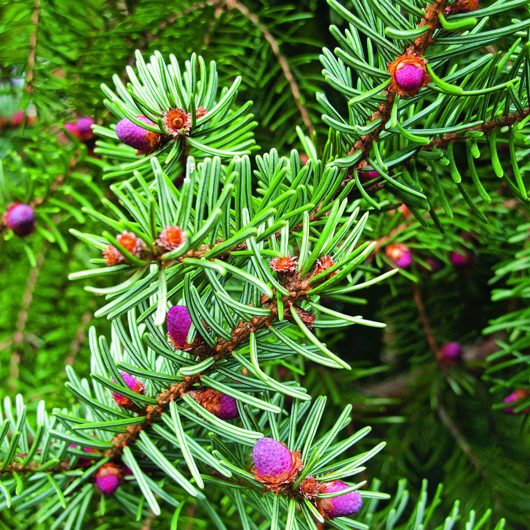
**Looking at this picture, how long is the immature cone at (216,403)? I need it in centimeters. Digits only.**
1.2

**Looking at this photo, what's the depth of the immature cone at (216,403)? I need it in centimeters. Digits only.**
16.2

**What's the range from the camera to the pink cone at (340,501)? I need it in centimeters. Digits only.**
16.1

